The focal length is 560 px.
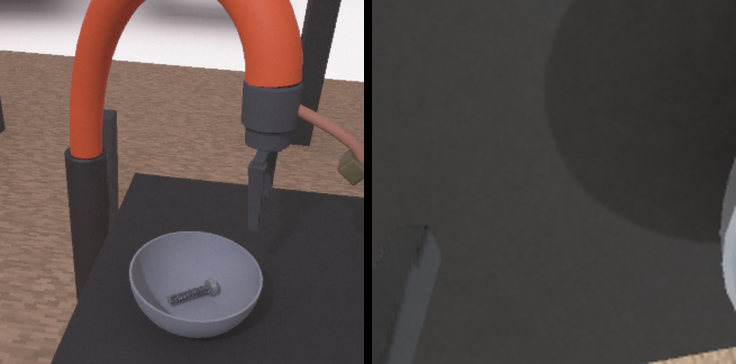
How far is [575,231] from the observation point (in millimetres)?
282

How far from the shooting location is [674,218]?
0.271m

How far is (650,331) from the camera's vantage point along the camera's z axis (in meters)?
0.336

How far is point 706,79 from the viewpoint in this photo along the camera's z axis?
0.708 feet

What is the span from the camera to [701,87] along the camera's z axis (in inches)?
8.61

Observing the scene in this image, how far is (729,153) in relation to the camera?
0.241m
